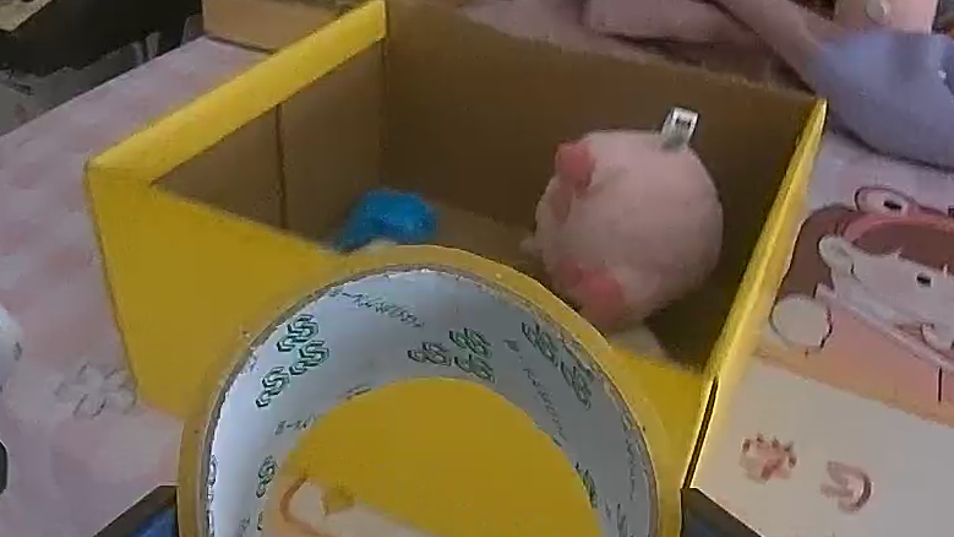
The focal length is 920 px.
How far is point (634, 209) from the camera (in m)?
0.372
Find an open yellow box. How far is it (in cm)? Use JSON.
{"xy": [211, 267], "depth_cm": 31.6}
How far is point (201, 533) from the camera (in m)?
0.116
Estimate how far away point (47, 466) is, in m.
0.366
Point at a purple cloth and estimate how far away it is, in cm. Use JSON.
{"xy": [946, 83], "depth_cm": 56.6}
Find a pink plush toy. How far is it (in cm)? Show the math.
Location: (627, 231)
Endpoints: (572, 141), (675, 300)
Span in the image = √((675 − 572)² + (300 − 141)²) = 189 px
Actual span ≈ 8.0 cm
Depth = focal length × actual span ÷ span in the image = 920 × 8.0 ÷ 189 = 38.9 cm
